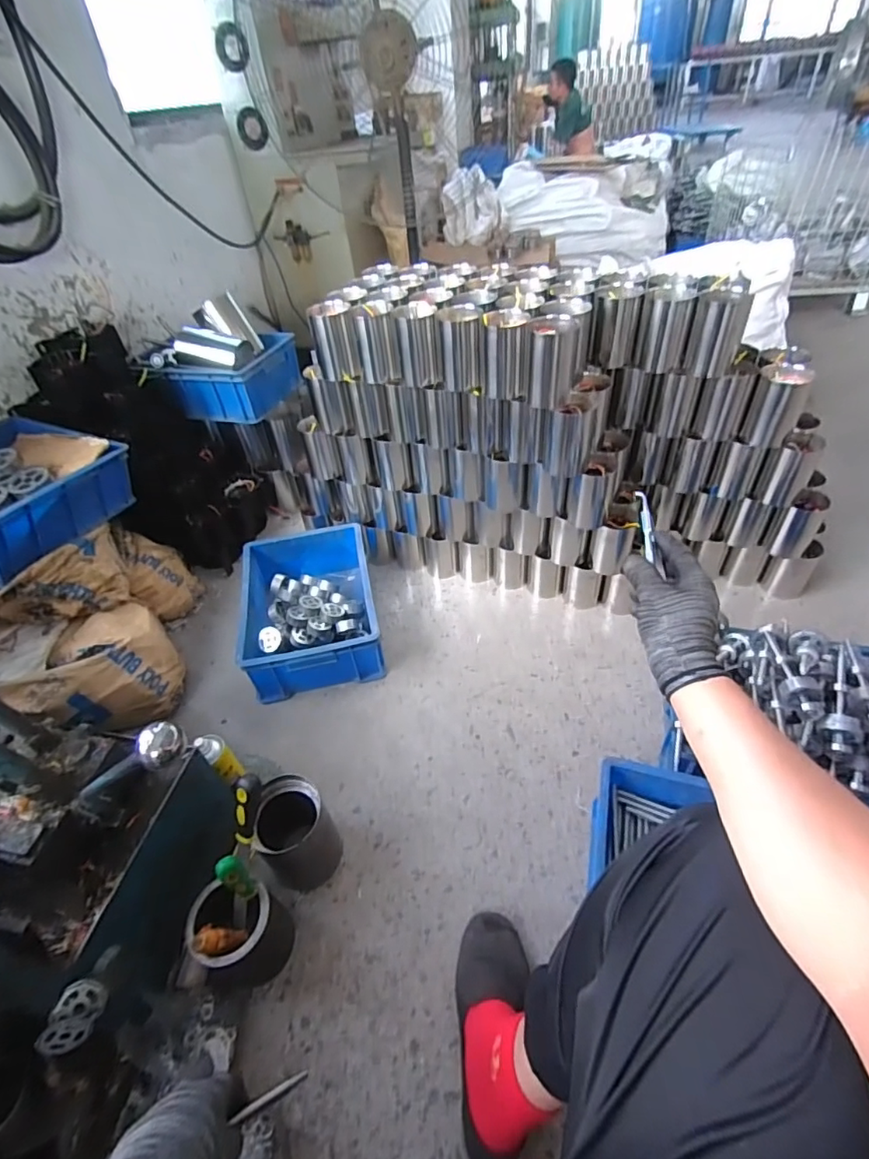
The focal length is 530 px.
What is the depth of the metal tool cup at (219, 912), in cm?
77.1
